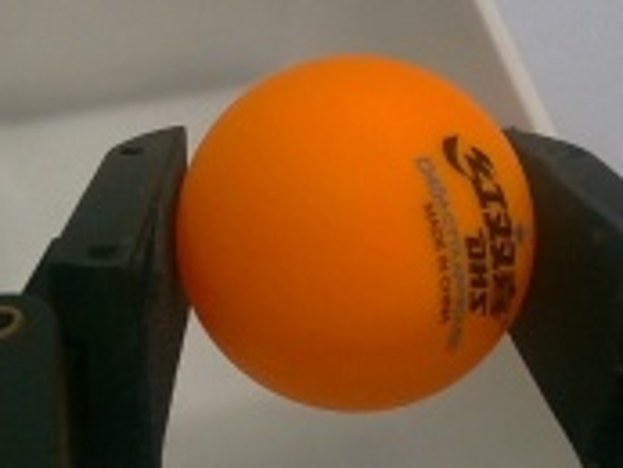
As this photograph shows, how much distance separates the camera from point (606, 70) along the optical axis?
0.810 ft

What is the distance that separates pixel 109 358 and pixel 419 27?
9.1 cm

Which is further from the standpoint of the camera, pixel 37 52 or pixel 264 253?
pixel 37 52

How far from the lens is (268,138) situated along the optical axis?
0.087 meters

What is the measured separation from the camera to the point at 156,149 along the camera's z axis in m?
0.098

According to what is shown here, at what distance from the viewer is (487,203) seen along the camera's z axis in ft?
0.285

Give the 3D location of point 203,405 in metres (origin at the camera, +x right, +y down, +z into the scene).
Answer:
(-0.026, 0.041, 0.188)

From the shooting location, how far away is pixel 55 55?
19.0 cm

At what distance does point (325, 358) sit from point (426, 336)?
0.036ft

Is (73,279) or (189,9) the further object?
(189,9)

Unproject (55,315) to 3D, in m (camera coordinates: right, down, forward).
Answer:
(-0.025, 0.008, 0.075)

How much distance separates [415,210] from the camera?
0.083m

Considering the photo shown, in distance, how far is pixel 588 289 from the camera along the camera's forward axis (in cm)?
8.3

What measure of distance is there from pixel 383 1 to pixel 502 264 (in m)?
0.084

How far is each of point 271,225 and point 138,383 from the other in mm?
21

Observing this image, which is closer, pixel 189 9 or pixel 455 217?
pixel 455 217

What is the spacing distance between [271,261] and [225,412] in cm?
11.2

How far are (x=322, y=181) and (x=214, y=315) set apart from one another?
0.021 m

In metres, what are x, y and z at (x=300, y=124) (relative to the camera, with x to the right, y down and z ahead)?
(-0.001, -0.012, 0.087)

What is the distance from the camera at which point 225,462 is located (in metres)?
0.184

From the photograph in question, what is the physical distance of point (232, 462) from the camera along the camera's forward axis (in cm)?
18.5
